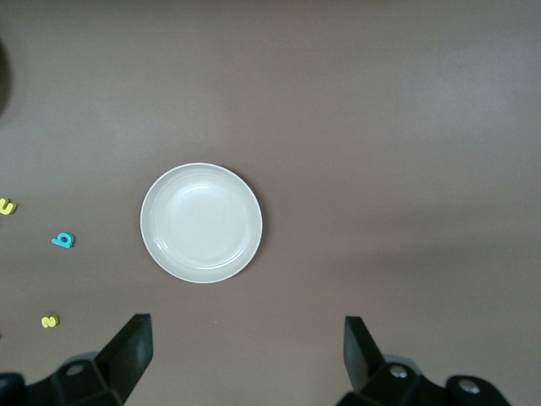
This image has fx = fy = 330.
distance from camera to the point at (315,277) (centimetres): 56.0
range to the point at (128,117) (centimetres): 52.7
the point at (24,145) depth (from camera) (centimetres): 53.8
